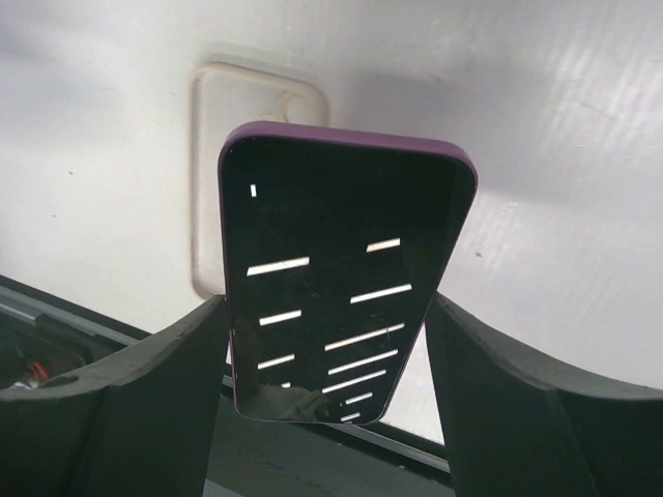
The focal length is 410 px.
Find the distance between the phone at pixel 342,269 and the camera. ~5.2 inches.
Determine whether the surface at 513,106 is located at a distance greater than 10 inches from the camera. No.
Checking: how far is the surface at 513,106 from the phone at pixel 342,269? ~4.3 inches.
